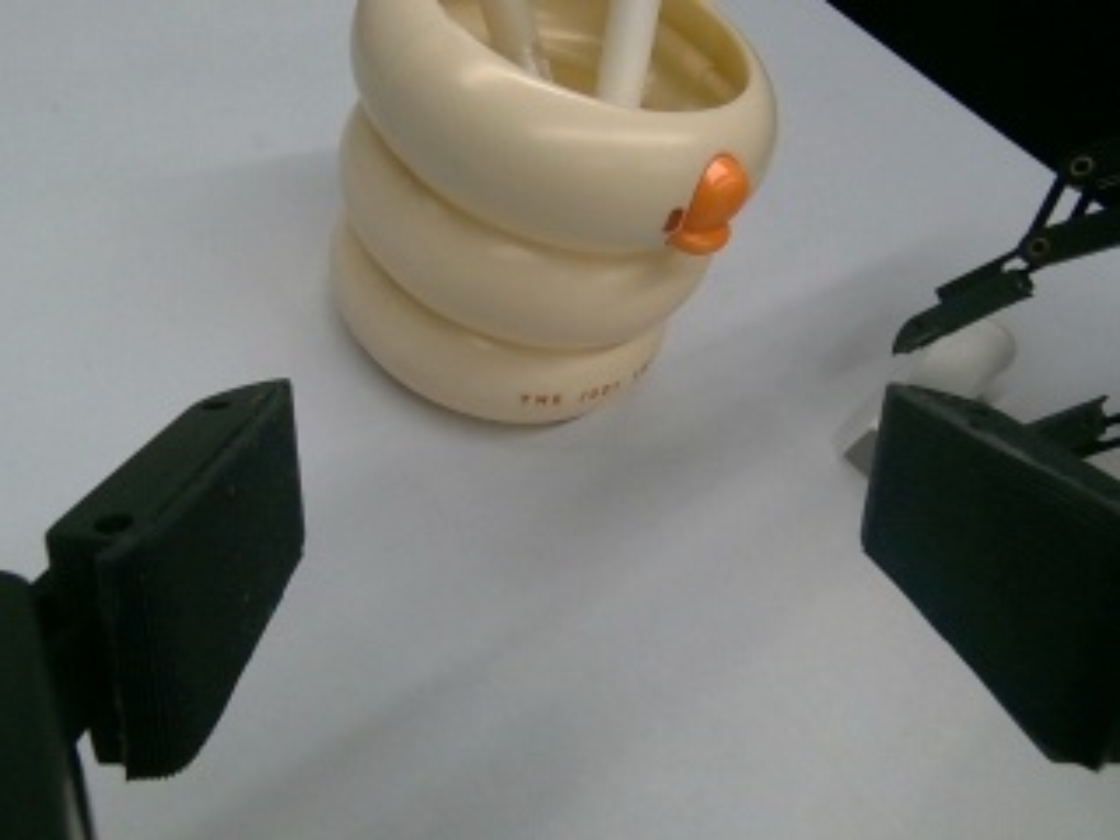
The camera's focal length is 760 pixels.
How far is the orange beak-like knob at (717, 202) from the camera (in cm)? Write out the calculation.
True size ≈ 2.0 cm
Endpoints: (685, 250), (740, 169)
Size in pixels = √((740 - 685)² + (250 - 169)²) = 98 px
Distance = focal length × true size / size in pixels = 760 × 2.0 / 98 = 15.5 cm
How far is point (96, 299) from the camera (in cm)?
20.7
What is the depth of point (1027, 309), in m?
0.347
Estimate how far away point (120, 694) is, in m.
0.068
